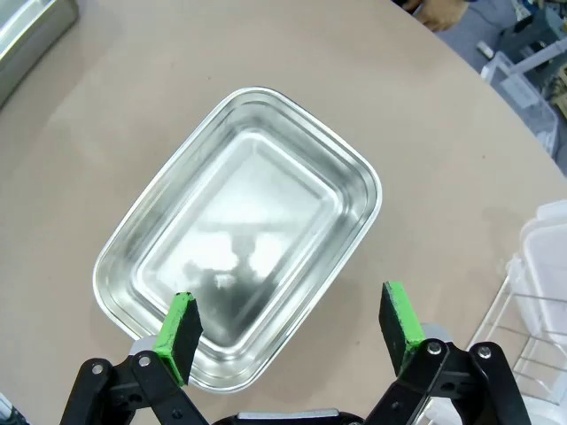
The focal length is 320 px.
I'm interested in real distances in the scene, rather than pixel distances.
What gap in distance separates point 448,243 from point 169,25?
333 mm

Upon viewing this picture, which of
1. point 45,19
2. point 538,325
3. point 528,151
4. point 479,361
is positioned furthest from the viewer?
point 528,151

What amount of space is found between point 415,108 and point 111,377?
1.012 feet

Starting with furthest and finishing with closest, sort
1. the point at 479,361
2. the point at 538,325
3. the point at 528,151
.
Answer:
the point at 528,151 → the point at 538,325 → the point at 479,361

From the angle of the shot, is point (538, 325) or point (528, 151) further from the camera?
point (528, 151)

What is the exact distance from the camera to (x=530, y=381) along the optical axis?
0.912ft

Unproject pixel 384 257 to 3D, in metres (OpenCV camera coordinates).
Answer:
(0.086, 0.031, 0.263)

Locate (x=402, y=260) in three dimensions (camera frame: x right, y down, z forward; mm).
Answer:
(103, 35, 265)

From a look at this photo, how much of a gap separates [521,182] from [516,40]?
5.579ft

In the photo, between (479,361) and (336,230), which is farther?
(336,230)

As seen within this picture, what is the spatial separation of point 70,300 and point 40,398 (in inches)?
4.64

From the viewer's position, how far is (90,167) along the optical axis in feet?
0.774

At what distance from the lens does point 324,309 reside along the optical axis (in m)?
0.253

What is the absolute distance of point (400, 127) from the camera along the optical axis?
10.82 inches

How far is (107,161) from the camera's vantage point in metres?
0.238

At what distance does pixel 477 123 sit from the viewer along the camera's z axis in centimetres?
29.0

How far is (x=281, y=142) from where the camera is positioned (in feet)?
0.849

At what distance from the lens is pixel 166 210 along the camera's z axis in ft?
0.794

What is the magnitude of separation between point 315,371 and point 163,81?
278 millimetres

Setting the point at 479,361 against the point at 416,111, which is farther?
the point at 416,111

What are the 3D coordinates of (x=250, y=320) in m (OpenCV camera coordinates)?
(-0.026, 0.078, 0.242)

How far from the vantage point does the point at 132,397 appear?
0.284 feet

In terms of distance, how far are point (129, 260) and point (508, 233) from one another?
14.36 inches
